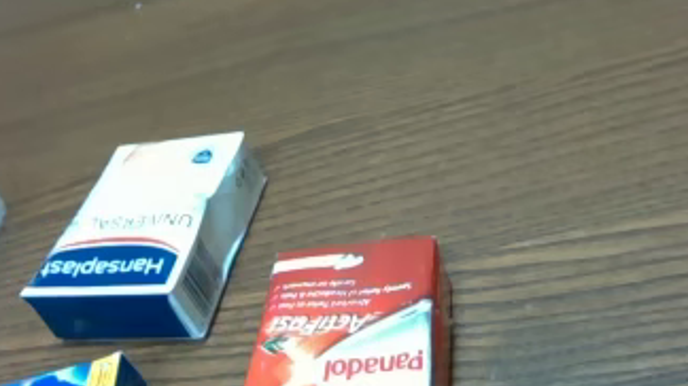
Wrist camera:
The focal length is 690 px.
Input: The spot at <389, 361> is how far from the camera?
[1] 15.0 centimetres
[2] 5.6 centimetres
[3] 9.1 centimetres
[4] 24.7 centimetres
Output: [4] 24.7 centimetres
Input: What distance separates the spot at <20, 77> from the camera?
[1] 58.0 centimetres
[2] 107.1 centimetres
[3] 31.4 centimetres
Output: [1] 58.0 centimetres
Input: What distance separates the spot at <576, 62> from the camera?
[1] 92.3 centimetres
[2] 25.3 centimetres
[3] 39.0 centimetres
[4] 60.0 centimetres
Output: [3] 39.0 centimetres
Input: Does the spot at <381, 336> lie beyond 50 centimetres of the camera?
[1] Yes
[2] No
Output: [2] No
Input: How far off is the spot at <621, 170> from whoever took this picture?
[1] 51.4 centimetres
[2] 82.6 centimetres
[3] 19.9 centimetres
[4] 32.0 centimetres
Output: [4] 32.0 centimetres
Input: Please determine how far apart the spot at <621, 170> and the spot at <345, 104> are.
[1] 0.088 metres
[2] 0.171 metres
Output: [2] 0.171 metres
